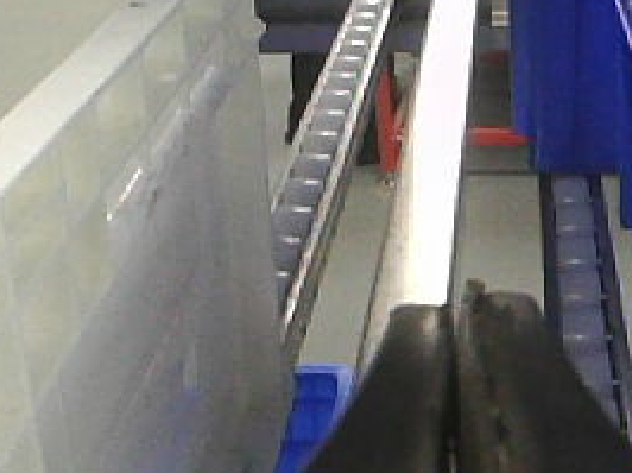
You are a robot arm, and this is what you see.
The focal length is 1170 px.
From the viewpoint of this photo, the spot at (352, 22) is 1.02 metres away.
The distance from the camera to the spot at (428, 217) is 0.62 metres.
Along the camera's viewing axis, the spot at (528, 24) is 0.69 metres out.
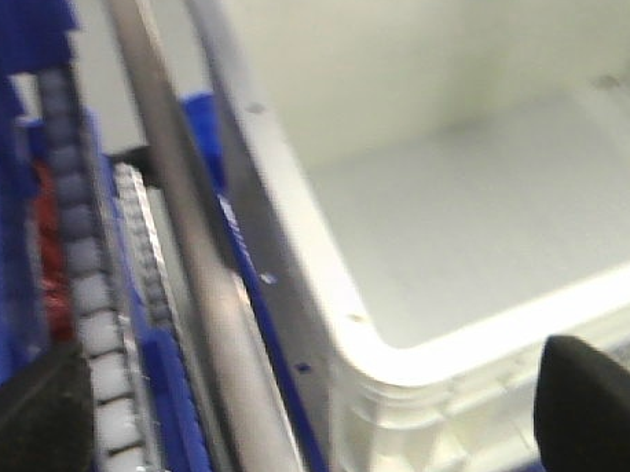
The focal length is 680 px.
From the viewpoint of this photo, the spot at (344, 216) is 0.53 metres away.
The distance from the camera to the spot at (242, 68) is 0.32 metres.
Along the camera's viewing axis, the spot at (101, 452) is 0.46 metres out.
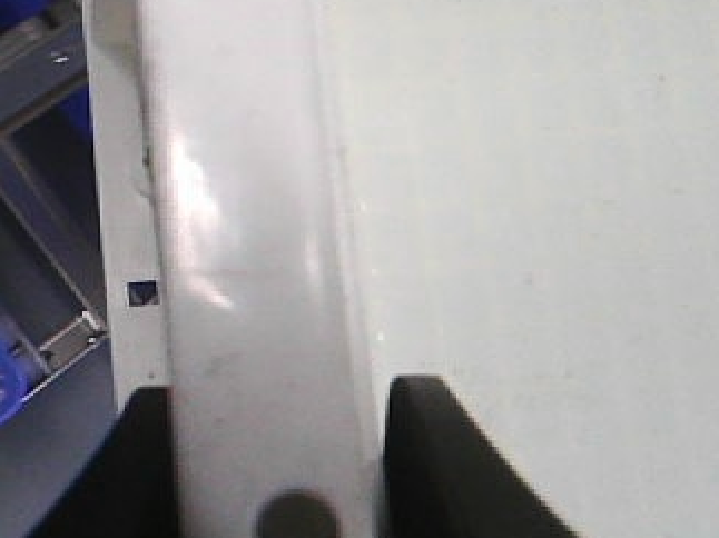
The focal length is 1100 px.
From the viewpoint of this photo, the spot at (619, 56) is 0.33 metres away.
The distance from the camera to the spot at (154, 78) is 0.09 metres.
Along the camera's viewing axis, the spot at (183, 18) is 0.09 metres out.
